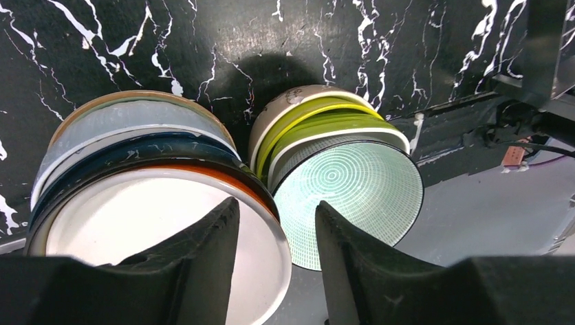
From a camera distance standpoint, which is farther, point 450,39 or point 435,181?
point 435,181

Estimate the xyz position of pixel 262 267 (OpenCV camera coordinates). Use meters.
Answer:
(-0.014, 0.057, 0.159)

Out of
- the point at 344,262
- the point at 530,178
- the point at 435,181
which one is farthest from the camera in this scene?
the point at 530,178

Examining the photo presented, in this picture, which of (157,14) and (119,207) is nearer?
(119,207)

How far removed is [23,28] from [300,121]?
7.35 inches

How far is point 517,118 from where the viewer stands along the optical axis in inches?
15.90

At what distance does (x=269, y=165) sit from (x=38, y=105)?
0.571ft

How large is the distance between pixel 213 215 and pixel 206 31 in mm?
166

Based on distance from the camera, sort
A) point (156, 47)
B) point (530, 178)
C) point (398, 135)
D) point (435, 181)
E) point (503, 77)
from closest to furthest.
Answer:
point (398, 135), point (156, 47), point (503, 77), point (435, 181), point (530, 178)

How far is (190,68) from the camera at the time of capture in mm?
233

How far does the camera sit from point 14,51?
0.189 m

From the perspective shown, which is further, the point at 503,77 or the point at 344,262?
the point at 503,77

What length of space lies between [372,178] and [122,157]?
157 millimetres

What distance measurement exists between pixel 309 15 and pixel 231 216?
192mm

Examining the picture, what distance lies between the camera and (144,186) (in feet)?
0.434

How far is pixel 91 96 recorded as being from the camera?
0.719 ft

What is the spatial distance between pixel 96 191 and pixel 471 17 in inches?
14.01

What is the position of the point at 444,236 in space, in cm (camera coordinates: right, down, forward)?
(28.7, 13.6, 54.4)

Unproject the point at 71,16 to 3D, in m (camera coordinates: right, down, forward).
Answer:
(-0.141, -0.095, 0.190)

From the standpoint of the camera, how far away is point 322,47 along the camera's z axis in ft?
0.863

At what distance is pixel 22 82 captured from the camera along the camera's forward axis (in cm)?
19.9

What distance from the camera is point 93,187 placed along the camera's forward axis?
0.390 ft

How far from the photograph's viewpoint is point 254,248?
0.154 meters
